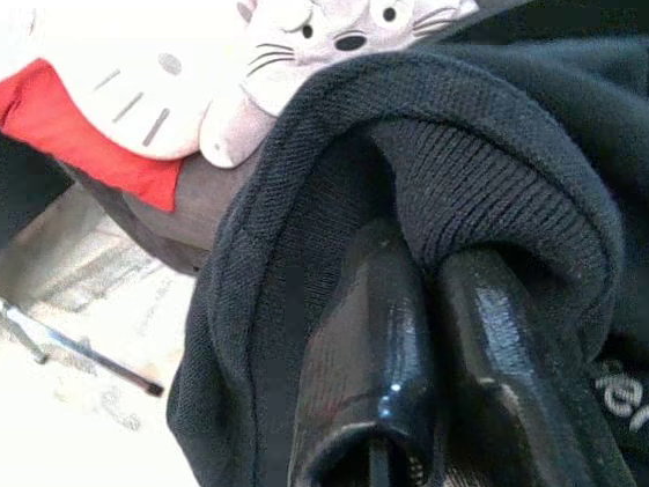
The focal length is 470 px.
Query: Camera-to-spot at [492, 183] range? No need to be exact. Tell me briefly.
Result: Roughly 7 centimeters.
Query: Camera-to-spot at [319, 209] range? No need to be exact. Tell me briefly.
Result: Roughly 10 centimeters.
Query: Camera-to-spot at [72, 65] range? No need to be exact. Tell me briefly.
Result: Roughly 67 centimeters.
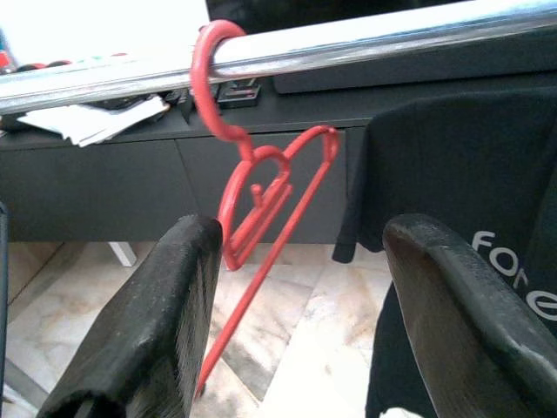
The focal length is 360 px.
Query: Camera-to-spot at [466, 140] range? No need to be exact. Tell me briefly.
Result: Roughly 27 centimeters.
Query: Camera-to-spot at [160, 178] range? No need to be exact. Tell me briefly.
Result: Roughly 83 centimeters.
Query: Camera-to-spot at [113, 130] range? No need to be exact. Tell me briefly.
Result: Roughly 77 centimeters.
